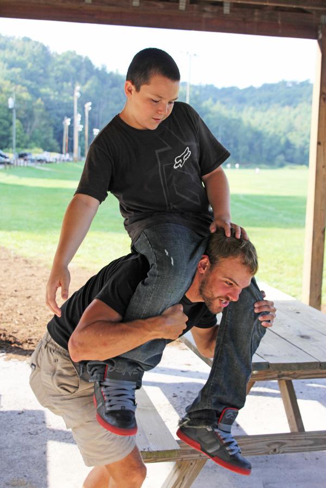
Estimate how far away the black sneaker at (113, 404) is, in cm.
203.1
